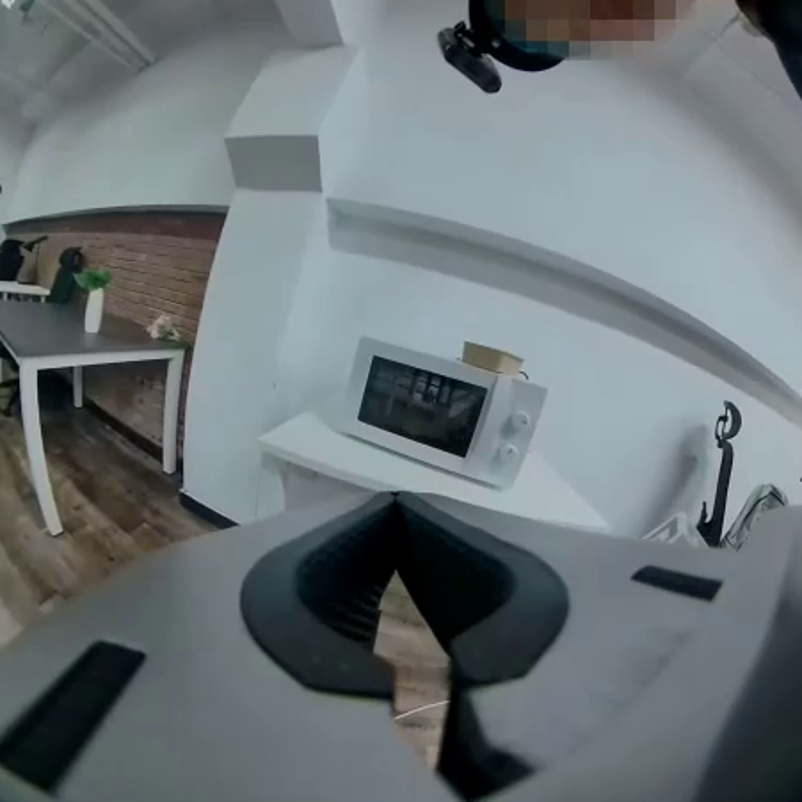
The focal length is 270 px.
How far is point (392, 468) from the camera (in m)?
0.552
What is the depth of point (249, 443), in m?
0.960
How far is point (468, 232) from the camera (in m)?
0.907
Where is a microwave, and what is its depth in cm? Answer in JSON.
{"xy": [449, 413], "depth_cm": 57.2}
